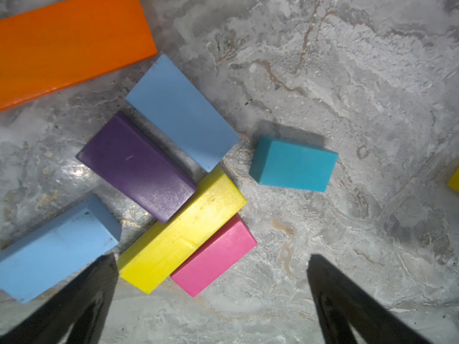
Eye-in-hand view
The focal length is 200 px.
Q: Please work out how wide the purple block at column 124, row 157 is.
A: About 1.2 in, judging by the image.
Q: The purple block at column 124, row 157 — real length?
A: Around 2.3 in, longest side.
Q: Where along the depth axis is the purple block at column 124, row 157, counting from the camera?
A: The depth is 4.1 in.
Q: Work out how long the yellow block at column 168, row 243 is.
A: It comes to about 3.6 in.
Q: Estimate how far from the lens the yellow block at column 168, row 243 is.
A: 5.1 in from the camera.
